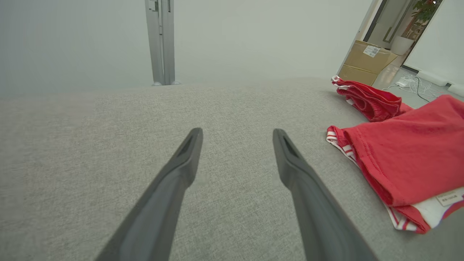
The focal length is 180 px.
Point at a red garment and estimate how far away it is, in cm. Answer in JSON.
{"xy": [381, 106], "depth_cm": 34.5}
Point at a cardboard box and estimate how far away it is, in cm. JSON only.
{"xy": [369, 58], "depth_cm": 111.9}
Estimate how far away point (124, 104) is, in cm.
27.6
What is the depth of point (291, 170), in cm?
7.7
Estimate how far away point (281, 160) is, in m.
0.085
